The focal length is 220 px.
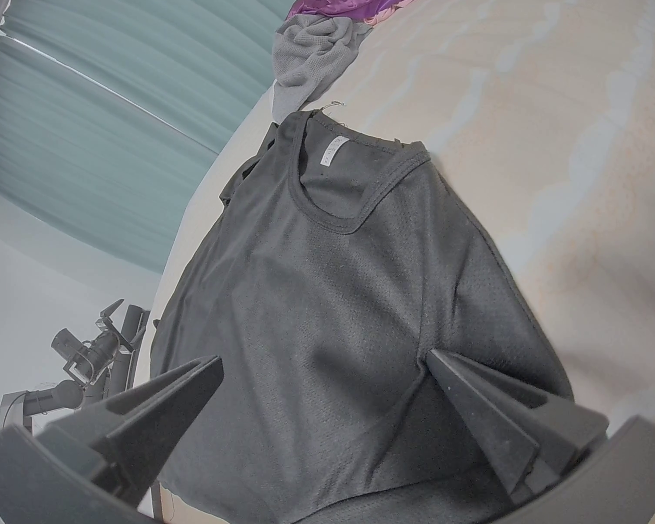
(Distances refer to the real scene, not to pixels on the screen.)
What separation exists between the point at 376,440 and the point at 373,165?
0.149 meters

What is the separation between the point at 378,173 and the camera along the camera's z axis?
13.1cm

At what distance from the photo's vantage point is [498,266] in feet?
0.240

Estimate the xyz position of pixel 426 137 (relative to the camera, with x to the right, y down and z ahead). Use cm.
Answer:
(6.3, -7.7, 12.2)

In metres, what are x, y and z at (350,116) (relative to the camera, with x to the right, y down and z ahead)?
(0.024, -0.143, 0.196)

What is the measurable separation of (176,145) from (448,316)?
6.210 feet

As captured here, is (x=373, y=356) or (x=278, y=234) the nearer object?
(x=373, y=356)

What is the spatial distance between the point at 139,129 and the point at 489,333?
2.000 meters

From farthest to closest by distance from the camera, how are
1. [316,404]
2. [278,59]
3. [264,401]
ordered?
[278,59] → [264,401] → [316,404]

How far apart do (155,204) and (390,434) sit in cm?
225.1

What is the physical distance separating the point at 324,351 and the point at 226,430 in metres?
0.123

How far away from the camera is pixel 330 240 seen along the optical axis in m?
0.144

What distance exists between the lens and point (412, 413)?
2.98 inches

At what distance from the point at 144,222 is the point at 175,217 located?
344 millimetres

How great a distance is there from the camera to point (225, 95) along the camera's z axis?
1158 millimetres

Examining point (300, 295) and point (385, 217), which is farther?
point (300, 295)

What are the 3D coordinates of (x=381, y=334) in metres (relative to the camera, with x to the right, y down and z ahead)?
(0.024, 0.032, 0.097)

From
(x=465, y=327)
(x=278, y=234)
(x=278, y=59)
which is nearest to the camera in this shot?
(x=465, y=327)

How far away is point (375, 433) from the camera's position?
79 millimetres

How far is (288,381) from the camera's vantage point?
126mm

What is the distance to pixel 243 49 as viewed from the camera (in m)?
0.967

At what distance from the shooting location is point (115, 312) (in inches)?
65.69

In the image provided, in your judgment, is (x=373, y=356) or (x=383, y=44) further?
(x=383, y=44)
